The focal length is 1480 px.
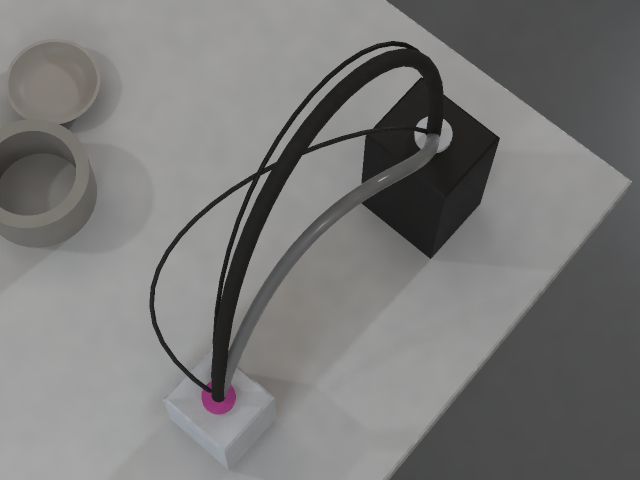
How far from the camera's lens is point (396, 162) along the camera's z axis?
113.3 cm

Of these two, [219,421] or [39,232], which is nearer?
[219,421]

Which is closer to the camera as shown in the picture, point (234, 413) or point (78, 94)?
point (234, 413)

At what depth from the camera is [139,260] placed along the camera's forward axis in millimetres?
1251

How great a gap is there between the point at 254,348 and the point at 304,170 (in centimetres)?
16.5

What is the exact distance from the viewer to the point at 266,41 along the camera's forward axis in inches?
52.03

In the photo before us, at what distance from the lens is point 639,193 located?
2138 mm

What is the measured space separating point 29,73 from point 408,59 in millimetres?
491

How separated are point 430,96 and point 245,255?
184 millimetres

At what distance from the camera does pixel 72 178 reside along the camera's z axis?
127.6cm

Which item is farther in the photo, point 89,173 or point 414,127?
point 89,173

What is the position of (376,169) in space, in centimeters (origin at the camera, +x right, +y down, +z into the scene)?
(4.5, -5.6, 117.7)

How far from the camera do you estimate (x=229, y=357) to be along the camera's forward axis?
1077 millimetres

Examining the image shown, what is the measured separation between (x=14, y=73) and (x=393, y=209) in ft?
1.171

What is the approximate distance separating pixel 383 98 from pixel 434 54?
6.3 centimetres

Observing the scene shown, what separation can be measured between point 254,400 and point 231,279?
0.181m

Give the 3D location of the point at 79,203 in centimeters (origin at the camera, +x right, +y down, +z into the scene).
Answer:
(-19.8, -3.0, 122.1)

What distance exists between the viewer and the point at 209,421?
1.131 metres

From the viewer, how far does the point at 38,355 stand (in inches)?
48.11

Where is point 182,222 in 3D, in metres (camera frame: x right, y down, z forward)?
(-0.117, -0.015, 1.263)

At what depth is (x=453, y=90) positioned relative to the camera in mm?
1307
